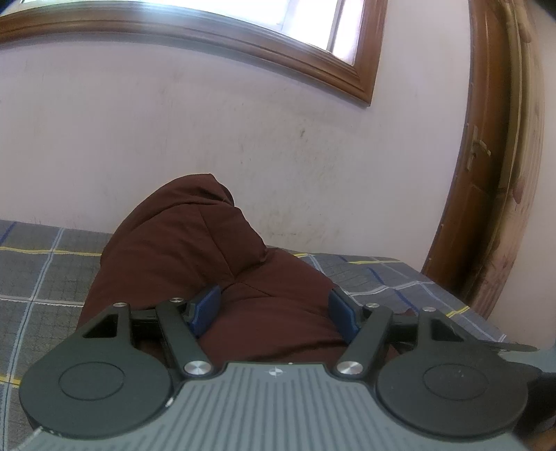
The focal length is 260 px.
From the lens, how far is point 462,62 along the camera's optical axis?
586 millimetres

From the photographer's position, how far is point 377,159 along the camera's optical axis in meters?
0.56

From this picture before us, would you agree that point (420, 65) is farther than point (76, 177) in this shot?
Yes

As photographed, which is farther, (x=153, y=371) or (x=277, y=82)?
(x=277, y=82)

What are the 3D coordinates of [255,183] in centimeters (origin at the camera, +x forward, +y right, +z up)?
(47.1, -4.2, 9.4)

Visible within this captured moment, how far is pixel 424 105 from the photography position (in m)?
0.57

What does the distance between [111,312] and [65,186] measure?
1.354 ft

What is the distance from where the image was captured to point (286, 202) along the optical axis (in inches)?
20.09

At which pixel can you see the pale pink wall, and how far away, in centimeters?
(243, 138), 43.1 centimeters

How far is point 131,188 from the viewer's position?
0.39 meters

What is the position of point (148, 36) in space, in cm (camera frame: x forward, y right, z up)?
(29.3, -21.4, 32.8)

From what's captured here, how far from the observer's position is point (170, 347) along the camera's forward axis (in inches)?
2.74

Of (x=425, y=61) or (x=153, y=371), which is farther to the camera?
(x=425, y=61)

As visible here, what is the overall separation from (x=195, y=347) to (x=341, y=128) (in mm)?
516

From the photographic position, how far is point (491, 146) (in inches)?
29.98

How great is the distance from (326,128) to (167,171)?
0.31 m

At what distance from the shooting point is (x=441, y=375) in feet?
0.17

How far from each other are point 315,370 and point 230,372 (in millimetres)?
22
